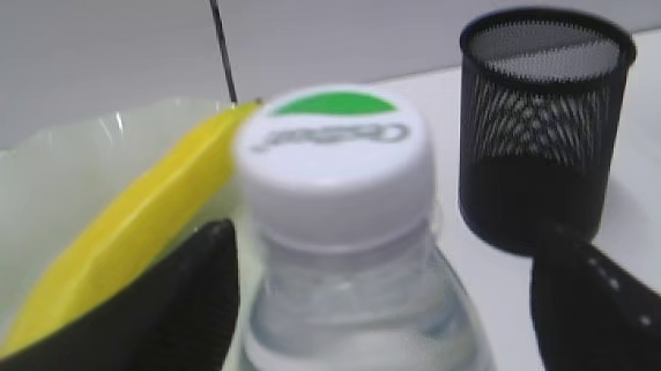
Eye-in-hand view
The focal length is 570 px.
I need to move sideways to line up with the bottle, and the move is 6 mm left.
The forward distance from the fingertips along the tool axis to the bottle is 108 mm.
